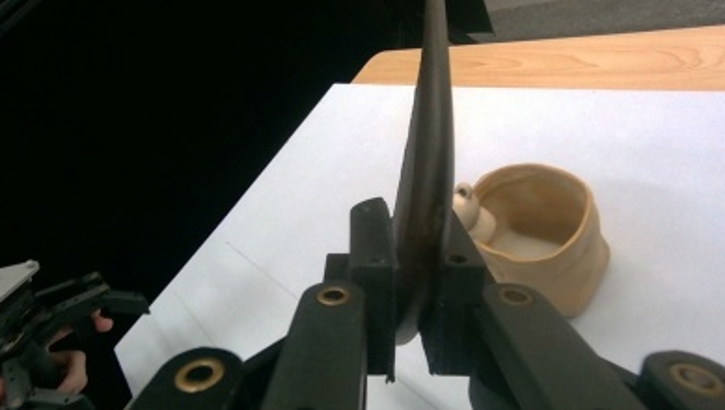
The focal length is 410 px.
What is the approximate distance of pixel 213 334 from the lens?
44.6cm

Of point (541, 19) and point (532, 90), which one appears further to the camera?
point (541, 19)

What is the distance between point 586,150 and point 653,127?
0.047 m

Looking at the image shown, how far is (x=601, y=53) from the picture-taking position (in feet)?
1.335

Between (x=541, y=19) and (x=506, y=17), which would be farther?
(x=506, y=17)

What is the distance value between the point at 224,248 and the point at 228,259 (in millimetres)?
25

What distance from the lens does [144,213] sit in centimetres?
104.8

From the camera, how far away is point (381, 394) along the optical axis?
299 millimetres

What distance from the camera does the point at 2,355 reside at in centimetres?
31.9

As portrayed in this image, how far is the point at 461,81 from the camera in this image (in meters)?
0.508

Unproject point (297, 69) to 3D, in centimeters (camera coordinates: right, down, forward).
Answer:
(-19.7, -40.8, 122.8)

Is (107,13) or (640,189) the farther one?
(107,13)

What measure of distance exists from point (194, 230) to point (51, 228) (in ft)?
1.064

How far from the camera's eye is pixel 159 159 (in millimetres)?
1038

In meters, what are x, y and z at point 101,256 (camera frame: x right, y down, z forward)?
(-0.660, 0.130, 1.013)

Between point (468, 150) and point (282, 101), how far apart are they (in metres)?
0.925

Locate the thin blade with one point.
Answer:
(424, 174)

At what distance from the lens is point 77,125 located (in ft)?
3.011
